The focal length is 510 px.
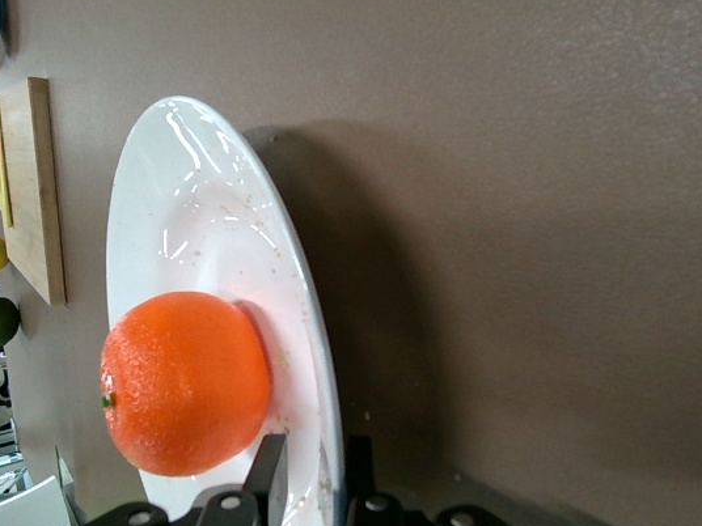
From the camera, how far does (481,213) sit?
5.36 inches

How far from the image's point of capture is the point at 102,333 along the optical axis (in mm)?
453

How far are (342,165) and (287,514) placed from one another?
13.0 centimetres

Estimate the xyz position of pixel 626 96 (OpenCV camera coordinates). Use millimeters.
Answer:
(57, -35, 106)

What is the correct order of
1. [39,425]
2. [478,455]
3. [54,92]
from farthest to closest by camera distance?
[39,425], [54,92], [478,455]

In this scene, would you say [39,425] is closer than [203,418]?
No

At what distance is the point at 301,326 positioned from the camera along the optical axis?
179 mm

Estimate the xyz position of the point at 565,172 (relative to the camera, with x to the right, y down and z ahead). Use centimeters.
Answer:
(4.9, -2.1, 11.8)

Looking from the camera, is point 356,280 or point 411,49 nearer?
point 411,49

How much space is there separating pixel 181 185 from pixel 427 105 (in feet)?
0.396

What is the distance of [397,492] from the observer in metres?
0.170

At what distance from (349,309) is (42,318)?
67.7cm

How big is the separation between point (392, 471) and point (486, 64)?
0.130m

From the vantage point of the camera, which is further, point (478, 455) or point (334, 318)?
point (334, 318)

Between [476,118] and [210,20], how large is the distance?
0.533 ft

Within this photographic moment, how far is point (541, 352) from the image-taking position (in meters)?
0.126

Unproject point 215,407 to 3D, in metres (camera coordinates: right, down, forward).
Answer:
(-0.046, 0.050, 0.171)

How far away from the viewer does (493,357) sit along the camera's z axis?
137 mm

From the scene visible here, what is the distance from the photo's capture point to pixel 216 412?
17.1 cm

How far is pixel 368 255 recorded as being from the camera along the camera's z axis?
170 millimetres

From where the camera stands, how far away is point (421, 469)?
161 millimetres

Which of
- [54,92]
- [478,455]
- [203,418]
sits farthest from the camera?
[54,92]
